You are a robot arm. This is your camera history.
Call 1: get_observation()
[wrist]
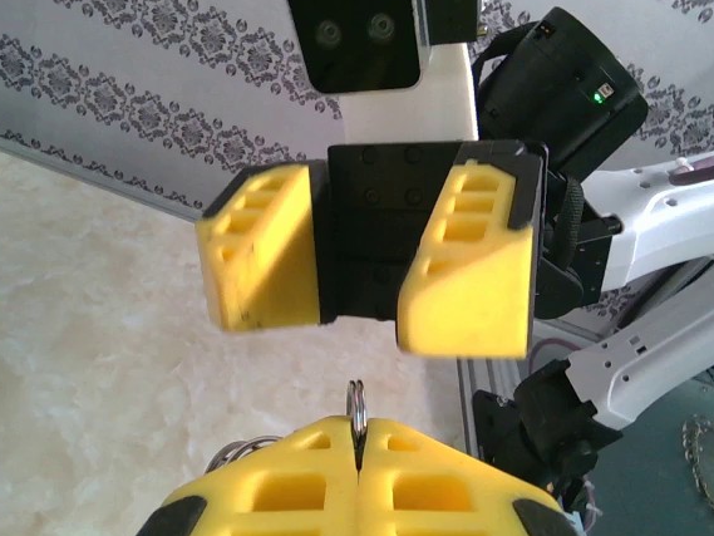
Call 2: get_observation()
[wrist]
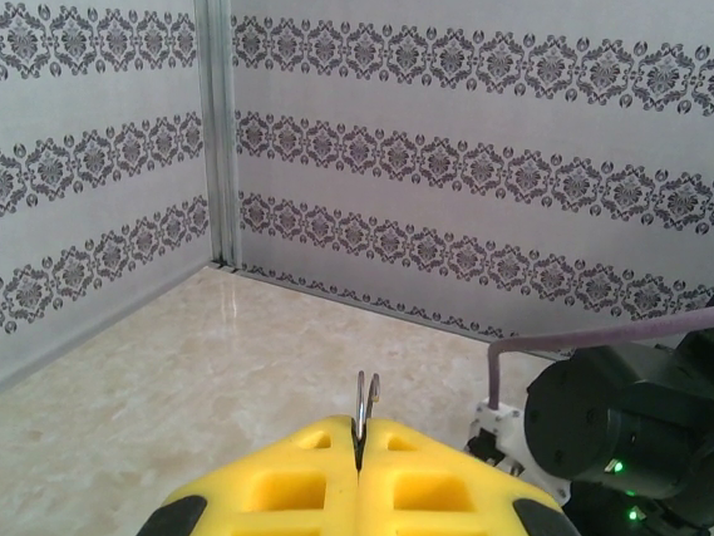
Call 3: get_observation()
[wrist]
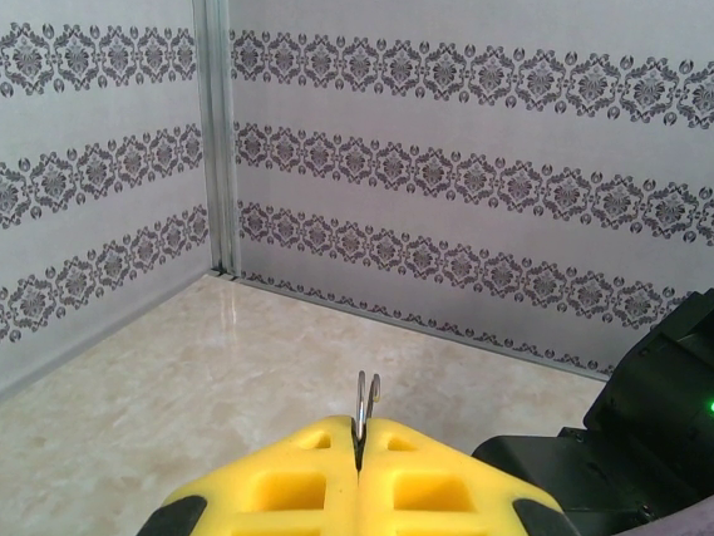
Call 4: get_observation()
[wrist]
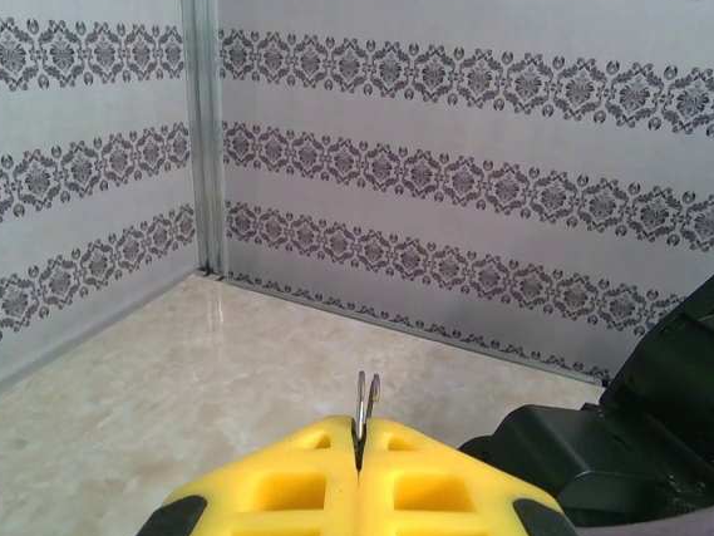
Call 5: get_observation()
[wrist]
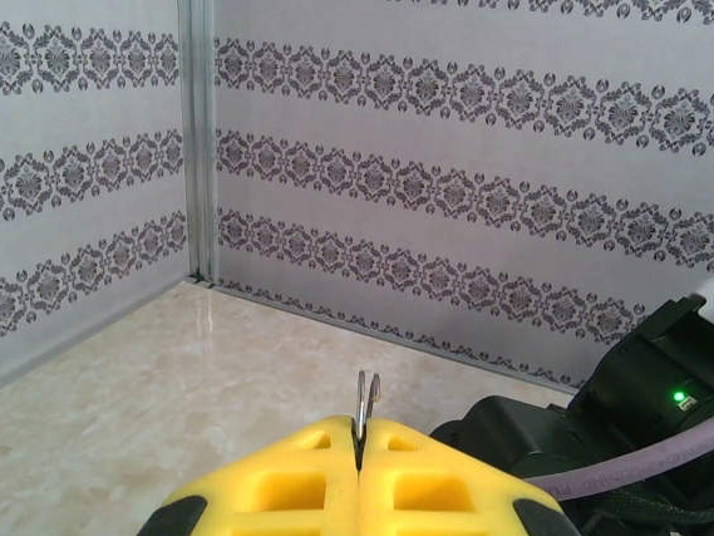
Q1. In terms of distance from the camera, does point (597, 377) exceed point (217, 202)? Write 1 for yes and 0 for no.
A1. 0

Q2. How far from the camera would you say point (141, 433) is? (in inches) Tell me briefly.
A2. Looking through the camera, point (141, 433) is about 19.8 inches away.

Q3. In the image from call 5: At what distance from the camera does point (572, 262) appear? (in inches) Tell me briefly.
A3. The camera depth at point (572, 262) is 25.9 inches.

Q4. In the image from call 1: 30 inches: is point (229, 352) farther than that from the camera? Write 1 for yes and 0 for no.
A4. 0

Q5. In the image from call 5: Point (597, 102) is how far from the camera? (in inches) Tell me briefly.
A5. Point (597, 102) appears at a camera distance of 22.9 inches.

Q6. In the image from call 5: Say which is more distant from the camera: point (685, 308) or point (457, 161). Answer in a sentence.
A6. Seen from the camera, of point (685, 308) and point (457, 161) the further one is point (457, 161).

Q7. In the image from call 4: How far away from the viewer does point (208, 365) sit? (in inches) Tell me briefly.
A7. The camera is separated from point (208, 365) by 23.7 inches.

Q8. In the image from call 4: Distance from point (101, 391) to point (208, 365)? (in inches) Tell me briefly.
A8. The distance separating point (208, 365) and point (101, 391) is roughly 4.7 inches.

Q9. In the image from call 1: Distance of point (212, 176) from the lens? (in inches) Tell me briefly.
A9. Looking through the camera, point (212, 176) is about 27.7 inches away.

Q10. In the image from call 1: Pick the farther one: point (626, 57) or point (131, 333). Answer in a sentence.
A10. Of point (626, 57) and point (131, 333), the one with the larger depth is point (626, 57).

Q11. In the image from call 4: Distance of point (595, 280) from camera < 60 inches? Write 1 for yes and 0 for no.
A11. 1

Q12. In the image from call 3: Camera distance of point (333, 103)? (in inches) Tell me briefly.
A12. The z-distance from the camera to point (333, 103) is 28.1 inches.

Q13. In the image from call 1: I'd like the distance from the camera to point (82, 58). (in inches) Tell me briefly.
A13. The camera sees point (82, 58) at a depth of 24.3 inches.

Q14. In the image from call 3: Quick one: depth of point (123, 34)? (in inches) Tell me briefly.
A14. The distance between the lens and point (123, 34) is 24.1 inches.

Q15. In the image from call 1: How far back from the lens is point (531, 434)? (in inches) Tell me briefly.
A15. Measured from the camera, point (531, 434) is 18.3 inches away.

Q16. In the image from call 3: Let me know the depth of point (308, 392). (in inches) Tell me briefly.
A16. From the lens, point (308, 392) is about 22.5 inches away.

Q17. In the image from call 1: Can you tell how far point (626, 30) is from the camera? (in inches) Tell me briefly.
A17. In camera coordinates, point (626, 30) has a depth of 21.7 inches.

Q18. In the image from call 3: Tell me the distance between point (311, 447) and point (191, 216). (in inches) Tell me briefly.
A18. Point (311, 447) and point (191, 216) are 30.8 inches apart.

